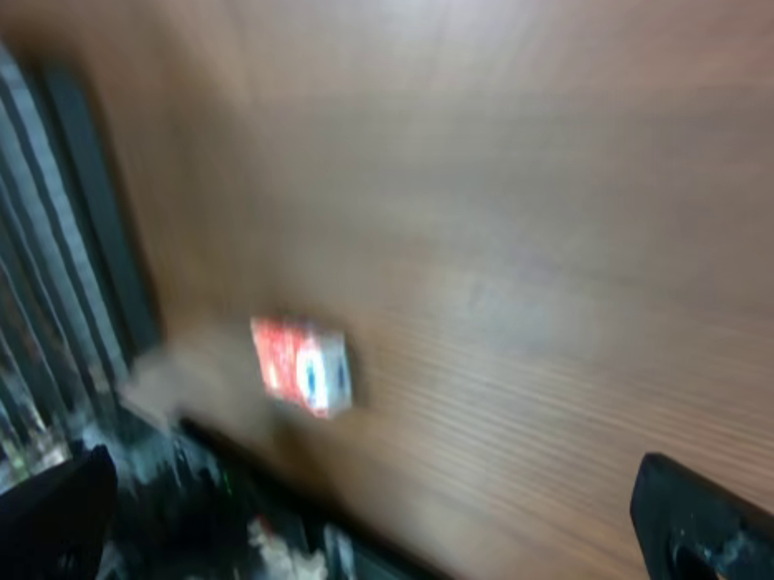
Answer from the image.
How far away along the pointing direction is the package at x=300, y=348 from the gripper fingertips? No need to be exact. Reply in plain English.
10 in more.
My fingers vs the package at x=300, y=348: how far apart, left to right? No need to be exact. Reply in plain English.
Roughly 2 in to the left for the package at x=300, y=348.
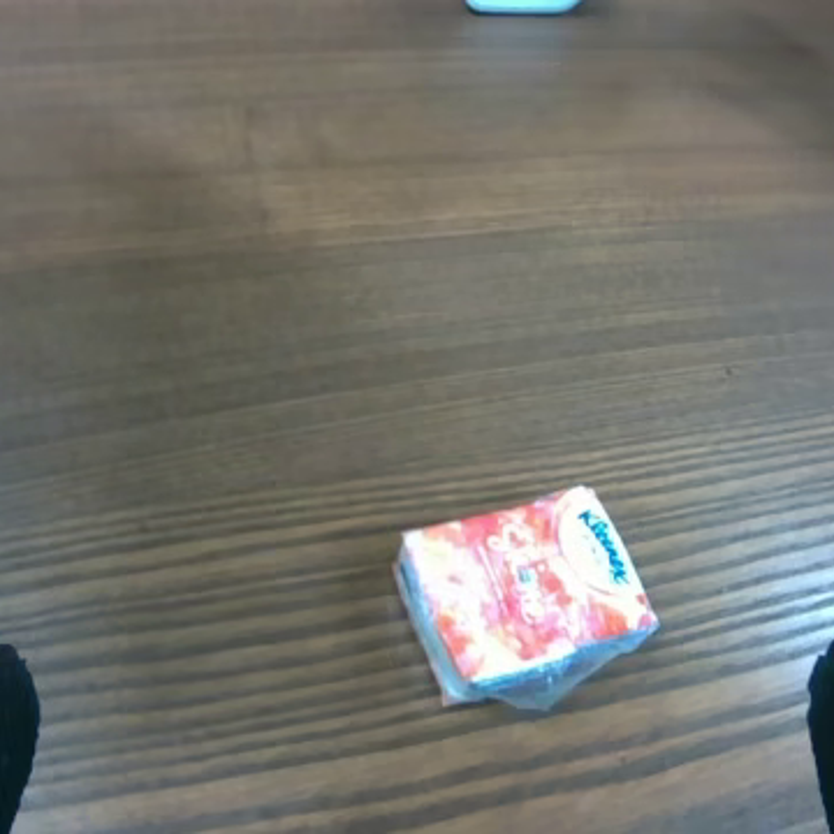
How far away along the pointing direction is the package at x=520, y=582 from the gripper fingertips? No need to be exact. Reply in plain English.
5 in more.
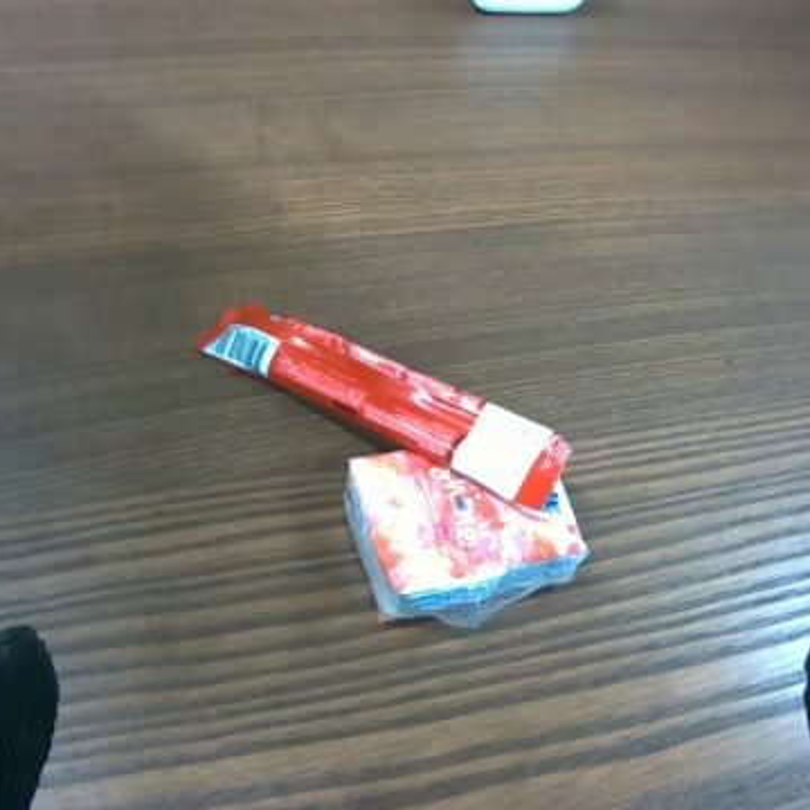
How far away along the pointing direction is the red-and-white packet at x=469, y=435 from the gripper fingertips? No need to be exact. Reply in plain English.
6 in more.
